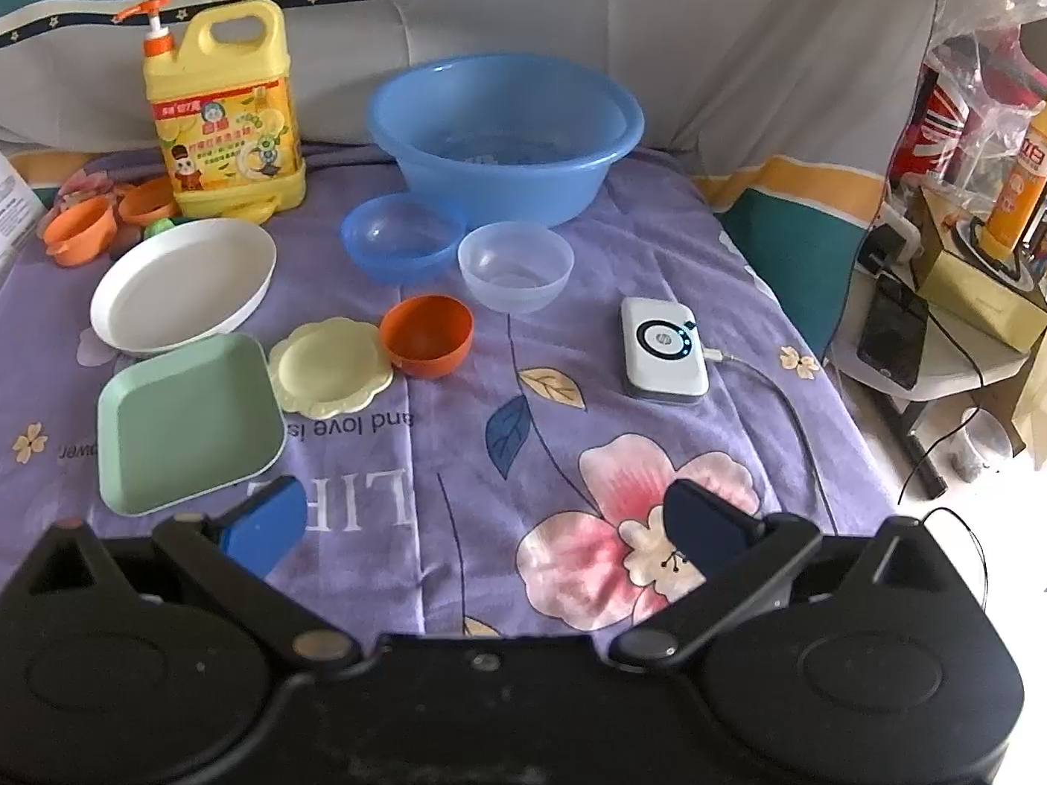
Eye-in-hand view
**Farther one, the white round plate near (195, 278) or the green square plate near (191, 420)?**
The white round plate

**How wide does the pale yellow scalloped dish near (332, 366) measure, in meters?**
0.087 meters

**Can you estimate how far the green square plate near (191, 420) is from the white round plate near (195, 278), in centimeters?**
17.8 centimeters

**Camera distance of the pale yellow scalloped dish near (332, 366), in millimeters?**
399 millimeters

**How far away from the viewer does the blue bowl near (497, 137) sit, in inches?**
25.0 inches

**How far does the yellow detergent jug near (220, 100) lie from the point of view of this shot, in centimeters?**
45.0 centimeters

